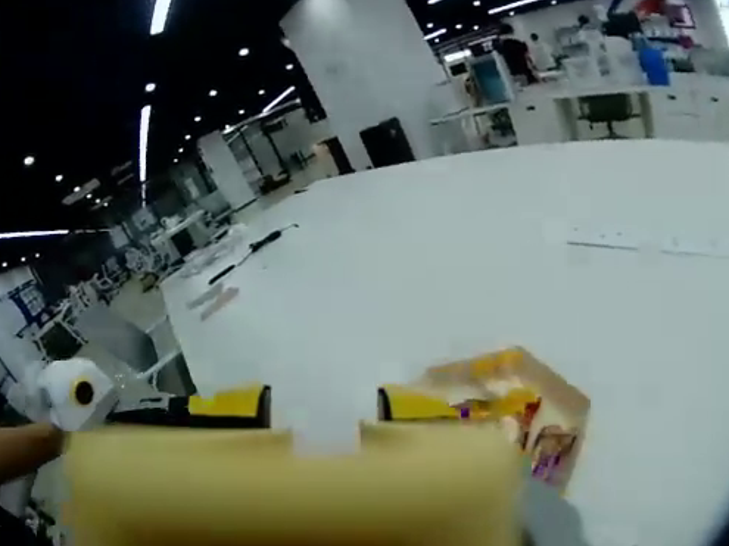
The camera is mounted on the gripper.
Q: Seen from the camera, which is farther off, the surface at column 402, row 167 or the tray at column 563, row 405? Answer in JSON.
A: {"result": "surface at column 402, row 167"}
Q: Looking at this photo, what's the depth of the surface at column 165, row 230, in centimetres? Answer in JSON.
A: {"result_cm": 468.3}
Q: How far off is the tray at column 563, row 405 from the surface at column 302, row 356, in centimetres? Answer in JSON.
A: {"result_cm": 38.8}
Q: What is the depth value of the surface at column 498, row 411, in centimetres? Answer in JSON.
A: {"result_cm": 25.3}
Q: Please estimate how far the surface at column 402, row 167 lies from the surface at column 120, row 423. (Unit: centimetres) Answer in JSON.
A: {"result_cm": 135.9}
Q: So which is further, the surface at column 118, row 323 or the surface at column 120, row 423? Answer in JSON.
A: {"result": "surface at column 118, row 323"}
